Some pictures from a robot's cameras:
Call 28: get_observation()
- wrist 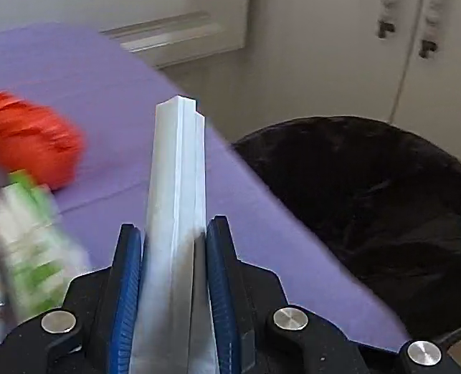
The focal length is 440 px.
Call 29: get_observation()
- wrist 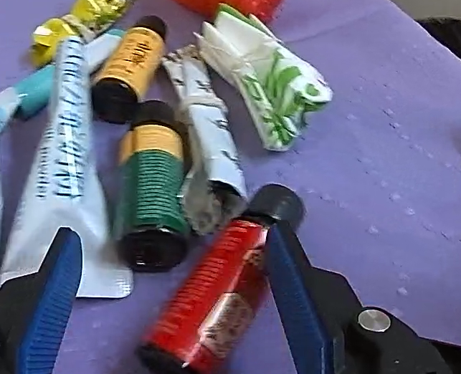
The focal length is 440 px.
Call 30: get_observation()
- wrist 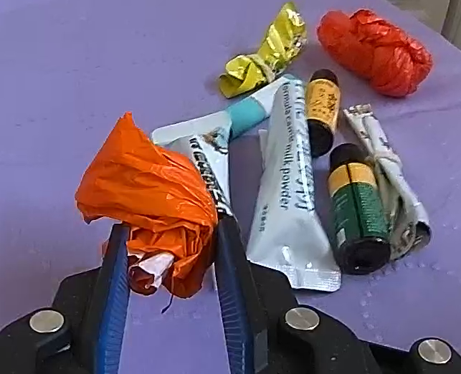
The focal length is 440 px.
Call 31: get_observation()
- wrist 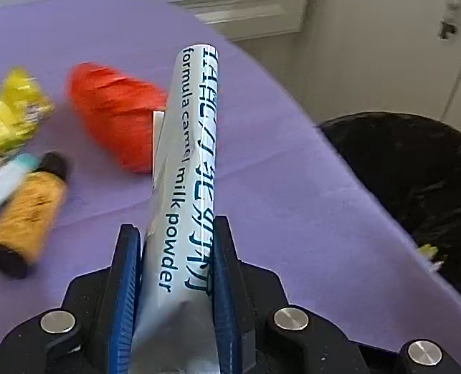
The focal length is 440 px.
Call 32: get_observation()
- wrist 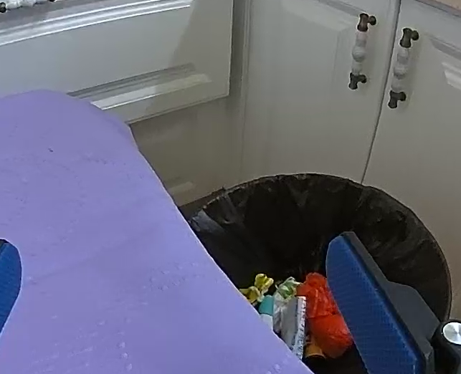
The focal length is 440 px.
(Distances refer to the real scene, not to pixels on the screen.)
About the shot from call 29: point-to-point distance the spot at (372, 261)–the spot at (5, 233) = 13.3 cm.
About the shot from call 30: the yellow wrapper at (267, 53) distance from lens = 28.7 cm.
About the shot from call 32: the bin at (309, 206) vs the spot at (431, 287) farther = The bin at (309, 206).
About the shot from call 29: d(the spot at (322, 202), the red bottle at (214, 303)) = 6.5 cm.
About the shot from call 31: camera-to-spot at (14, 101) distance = 22.9 cm.
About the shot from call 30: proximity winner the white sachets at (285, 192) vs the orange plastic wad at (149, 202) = The orange plastic wad.
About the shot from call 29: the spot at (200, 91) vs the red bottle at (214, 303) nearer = The red bottle at (214, 303).
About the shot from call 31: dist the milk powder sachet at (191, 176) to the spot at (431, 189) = 41.8 cm.
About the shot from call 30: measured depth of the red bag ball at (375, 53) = 27.3 cm.
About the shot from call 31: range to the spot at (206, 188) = 11.4 cm.
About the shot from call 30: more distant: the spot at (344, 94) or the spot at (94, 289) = The spot at (344, 94).
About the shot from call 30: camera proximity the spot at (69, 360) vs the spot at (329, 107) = The spot at (69, 360).
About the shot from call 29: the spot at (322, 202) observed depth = 16.2 cm.
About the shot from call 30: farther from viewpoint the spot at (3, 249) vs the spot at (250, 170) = The spot at (250, 170).
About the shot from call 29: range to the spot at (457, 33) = 41.0 cm.
